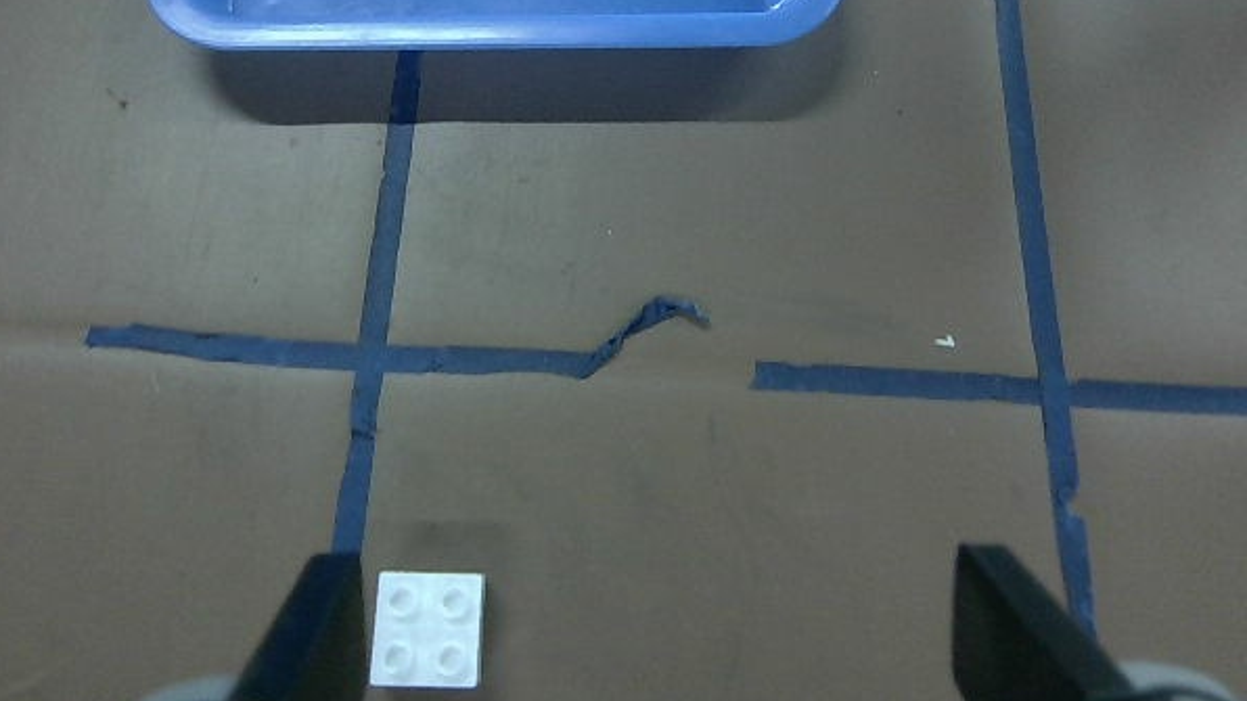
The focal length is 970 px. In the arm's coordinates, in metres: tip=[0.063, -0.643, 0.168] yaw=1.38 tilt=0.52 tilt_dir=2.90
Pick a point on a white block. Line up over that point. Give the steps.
White block: at (432, 614)
Where the gripper would land: (610, 608)
Offset right in the image ≈ -0.055 m
Offset up in the image ≈ 0.000 m
Image right, in the arm's axes = (cos(yaw), sin(yaw)) = (cos(1.38), sin(1.38)) = (0.190, 0.982)
Image up, in the arm's axes = (-sin(yaw), cos(yaw)) = (-0.982, 0.190)
Move = offset right × image right + offset up × image up = -0.055 × (0.190, 0.982) + 0.000 × (-0.982, 0.190) = (-0.010, -0.054) m
Target = tip + move = (0.063, -0.643) + (-0.010, -0.054) = (0.053, -0.697) m
Length of the move = √((-0.010)² + (-0.054)²) = 0.055 m
Already lined up (within 0.02 m)? 0.055 ≥ 0.02, so no
